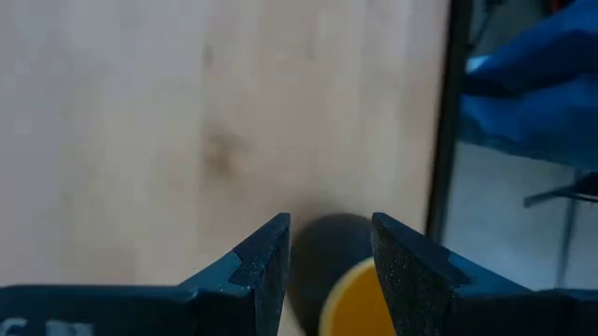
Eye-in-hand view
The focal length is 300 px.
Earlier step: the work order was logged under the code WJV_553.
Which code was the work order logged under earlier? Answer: The work order was logged under the code WJV_553.
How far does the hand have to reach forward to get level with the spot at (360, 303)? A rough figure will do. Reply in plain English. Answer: 2 in forward.
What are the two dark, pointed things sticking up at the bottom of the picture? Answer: They are the two fingers of the gripper.
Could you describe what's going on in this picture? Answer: A close, blurry view looks down on a pale tabletop, with the dark fingers of a gripper reaching in from the bottom edge. Between the fingers is something with a curved yellow part and a dark part behind it. Past the table's dark edge on the right, there is some bright blue material above a greyish floor.
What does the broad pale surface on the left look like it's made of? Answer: Light-coloured wood
